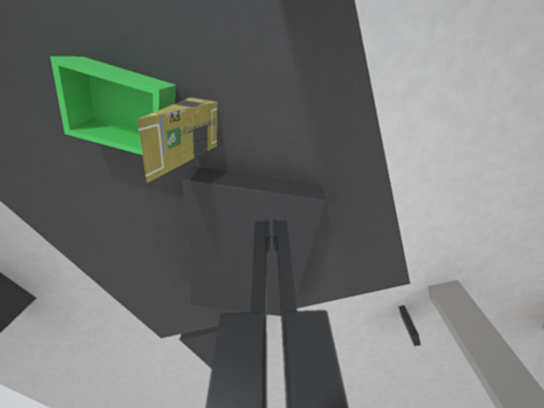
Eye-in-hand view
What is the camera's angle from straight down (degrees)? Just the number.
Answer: 32
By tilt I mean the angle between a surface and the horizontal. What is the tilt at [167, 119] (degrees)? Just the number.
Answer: 75
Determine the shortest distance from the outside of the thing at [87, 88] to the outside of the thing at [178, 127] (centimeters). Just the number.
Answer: 1.7
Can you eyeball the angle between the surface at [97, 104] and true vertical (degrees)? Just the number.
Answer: 90
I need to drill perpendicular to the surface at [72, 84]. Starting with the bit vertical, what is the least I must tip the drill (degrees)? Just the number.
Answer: 90
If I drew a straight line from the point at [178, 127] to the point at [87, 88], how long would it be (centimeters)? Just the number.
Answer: 14.2
